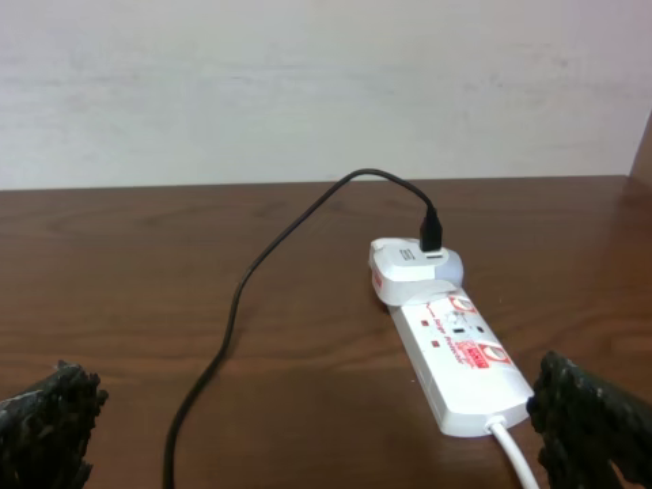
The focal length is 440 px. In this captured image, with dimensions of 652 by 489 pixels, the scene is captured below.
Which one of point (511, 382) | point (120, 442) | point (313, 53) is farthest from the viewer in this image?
point (313, 53)

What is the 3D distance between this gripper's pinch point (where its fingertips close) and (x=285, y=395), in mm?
221

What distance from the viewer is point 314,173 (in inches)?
24.76

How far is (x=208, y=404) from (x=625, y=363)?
310 millimetres

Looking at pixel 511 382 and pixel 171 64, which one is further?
pixel 171 64

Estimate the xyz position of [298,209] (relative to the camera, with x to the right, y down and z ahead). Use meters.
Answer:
(-0.035, -0.043, 0.547)

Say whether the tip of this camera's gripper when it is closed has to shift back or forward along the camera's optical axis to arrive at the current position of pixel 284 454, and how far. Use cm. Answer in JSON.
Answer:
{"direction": "forward", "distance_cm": 17.0}

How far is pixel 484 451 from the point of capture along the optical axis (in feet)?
0.90

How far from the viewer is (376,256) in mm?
367

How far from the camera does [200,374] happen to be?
31.7cm

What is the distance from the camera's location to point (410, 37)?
0.55 m

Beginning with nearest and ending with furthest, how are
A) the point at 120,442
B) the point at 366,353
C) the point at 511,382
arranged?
the point at 120,442, the point at 511,382, the point at 366,353

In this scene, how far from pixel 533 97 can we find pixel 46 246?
641 mm

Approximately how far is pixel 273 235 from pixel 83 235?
213 mm

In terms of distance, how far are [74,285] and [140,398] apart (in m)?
0.17

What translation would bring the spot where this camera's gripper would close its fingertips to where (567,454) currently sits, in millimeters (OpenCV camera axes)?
(49, 3, -14)

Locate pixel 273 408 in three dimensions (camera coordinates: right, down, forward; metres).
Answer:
(-0.035, 0.110, 0.294)

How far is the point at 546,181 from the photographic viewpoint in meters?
0.65

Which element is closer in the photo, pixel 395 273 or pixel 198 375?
pixel 198 375

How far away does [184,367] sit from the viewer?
1.053 feet

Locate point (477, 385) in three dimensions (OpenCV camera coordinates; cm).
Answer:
(9.6, 8.9, 28.5)

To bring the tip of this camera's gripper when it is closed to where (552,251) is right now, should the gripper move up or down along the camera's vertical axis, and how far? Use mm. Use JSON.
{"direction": "up", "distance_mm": 27}

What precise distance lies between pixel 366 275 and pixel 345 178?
20.9 centimetres

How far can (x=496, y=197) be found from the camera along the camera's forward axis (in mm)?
597

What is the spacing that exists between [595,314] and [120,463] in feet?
1.27

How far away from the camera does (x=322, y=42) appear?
0.54m

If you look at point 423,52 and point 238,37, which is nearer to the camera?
point 238,37
